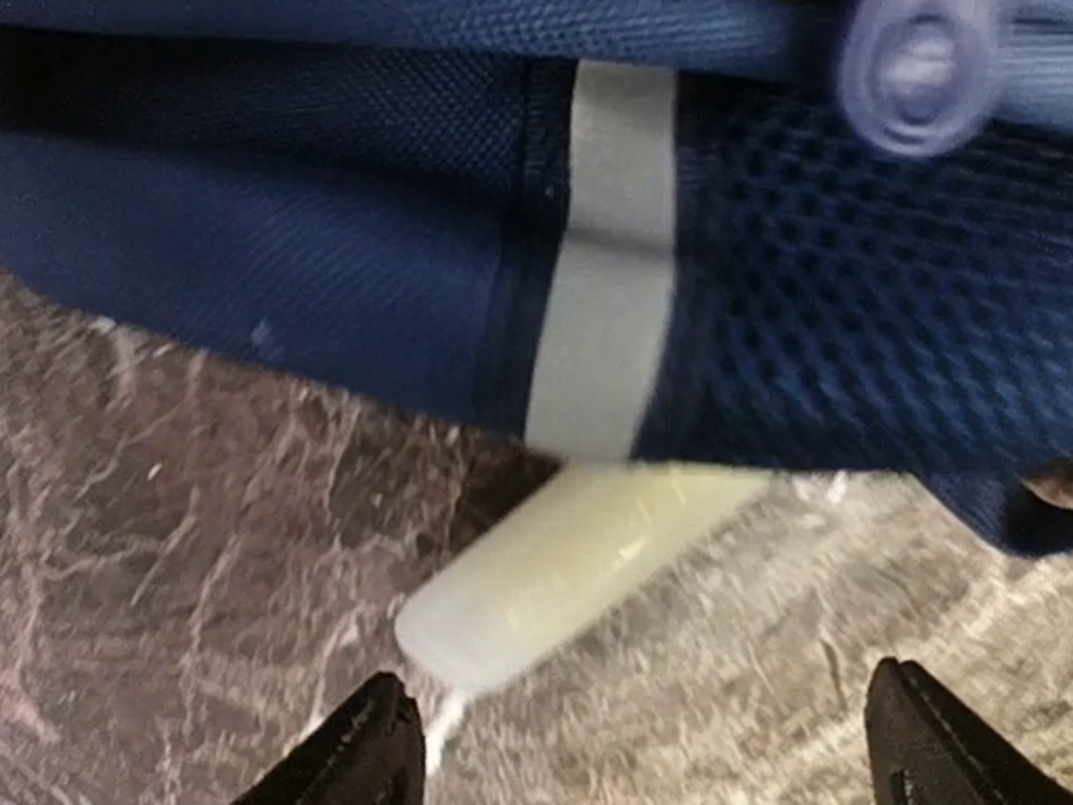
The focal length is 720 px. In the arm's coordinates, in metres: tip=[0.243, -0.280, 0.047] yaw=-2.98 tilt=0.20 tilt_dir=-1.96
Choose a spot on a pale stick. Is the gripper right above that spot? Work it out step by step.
Pale stick: at (568, 577)
Where the gripper would land: (631, 608)
Error right in the image: about -0.011 m
Error up in the image: about 0.010 m
Image right, in the arm's axes = (cos(yaw), sin(yaw)) = (cos(-2.98), sin(-2.98)) = (-0.987, -0.161)
Image up, in the arm's axes = (-sin(yaw), cos(yaw)) = (0.161, -0.987)
Move = error right * image right + error up * image up = -0.011 * (-0.987, -0.161) + 0.010 * (0.161, -0.987) = (0.012, -0.008) m
New position = tip + move = (0.243, -0.280) + (0.012, -0.008) = (0.255, -0.288) m
Distance to move = sqrt(0.012^2 + (-0.008)^2) = 0.014 m
Lined up (within 0.02 m)? 0.014 < 0.02, so yes
